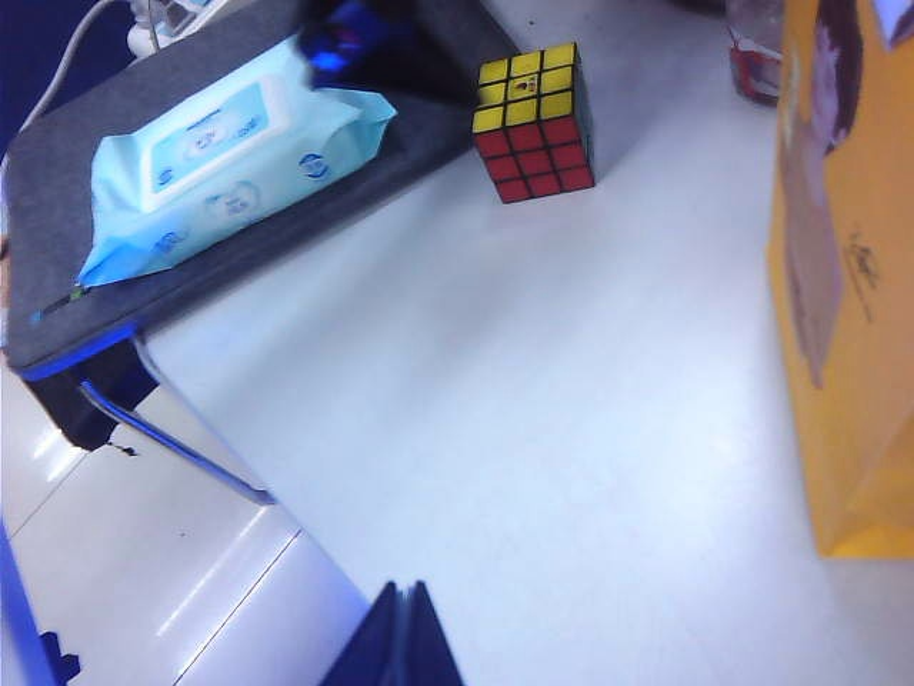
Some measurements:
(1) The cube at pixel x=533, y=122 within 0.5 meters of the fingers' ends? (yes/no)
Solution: yes
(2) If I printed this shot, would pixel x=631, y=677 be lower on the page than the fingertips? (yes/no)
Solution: yes
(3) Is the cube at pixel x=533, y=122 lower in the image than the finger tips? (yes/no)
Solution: no
